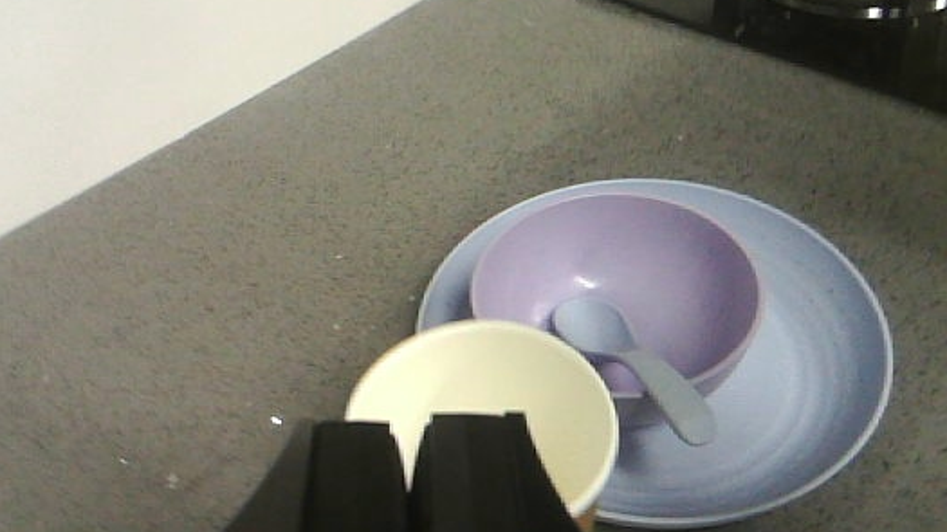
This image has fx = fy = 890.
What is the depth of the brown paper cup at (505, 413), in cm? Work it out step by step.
True size ~ 9.6 cm
Edge pixels: (355, 387), (618, 433)
Size in pixels = sqrt((618 - 355)**2 + (433 - 387)**2) = 267 px
Depth = focal length * true size / size in pixels = 890 * 9.6 / 267 = 32.0 cm
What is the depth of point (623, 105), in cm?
63.7
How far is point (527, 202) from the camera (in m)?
0.528
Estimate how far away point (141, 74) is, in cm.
64.1
